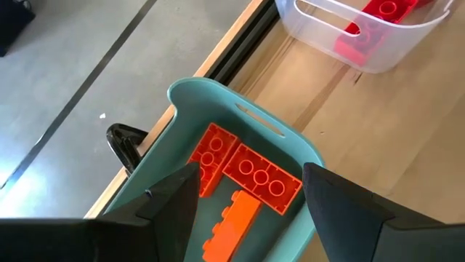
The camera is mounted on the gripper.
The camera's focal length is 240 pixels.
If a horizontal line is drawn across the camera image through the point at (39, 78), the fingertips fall below it.
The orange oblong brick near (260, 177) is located 0.11m from the end effector's fingertips.
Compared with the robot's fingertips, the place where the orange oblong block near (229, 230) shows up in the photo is lower.
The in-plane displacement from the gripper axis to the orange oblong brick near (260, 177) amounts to 0.01m right and 0.05m down.
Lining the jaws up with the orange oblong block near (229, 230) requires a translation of 0.01m left and 0.09m down.
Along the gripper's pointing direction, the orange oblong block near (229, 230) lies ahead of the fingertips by 0.06m.
